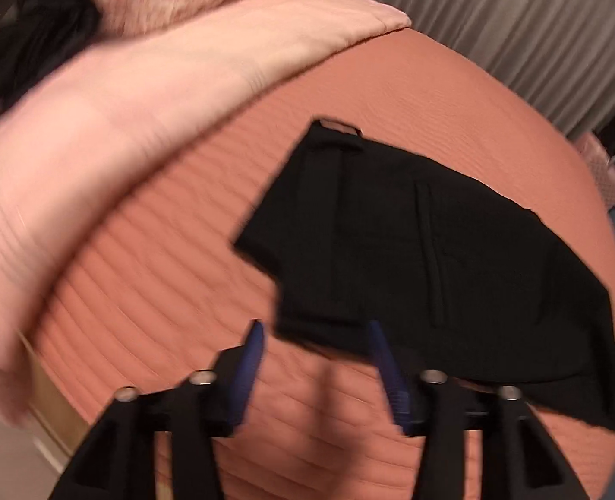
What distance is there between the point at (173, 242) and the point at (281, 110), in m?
Approx. 0.172m
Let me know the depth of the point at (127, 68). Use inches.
Approx. 8.2in
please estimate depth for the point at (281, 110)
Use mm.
Approx. 248mm
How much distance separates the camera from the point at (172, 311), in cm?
Approx. 14.5cm
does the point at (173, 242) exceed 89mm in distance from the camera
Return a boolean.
True
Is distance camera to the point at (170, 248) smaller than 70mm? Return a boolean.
False
